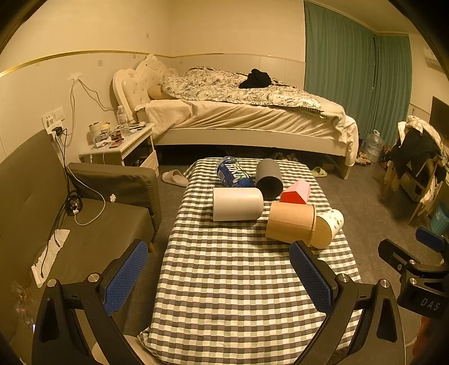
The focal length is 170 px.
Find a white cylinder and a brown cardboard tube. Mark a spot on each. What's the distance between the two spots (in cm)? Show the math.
White cylinder: pixel (233, 203), depth: about 33.6 cm
Brown cardboard tube: pixel (292, 222), depth: about 28.2 cm
Offset across the image: about 10.6 cm
Depth offset = 33.6 - 28.2 = 5.4 cm
Distance = sqrt(offset across the image^2 + depth offset^2) = sqrt(10.6^2 + 5.4^2) = 11.9 cm
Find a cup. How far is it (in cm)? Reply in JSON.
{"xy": [329, 222], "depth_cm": 27.6}
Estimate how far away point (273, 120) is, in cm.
118.9
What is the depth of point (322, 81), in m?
2.031
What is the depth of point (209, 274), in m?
0.277
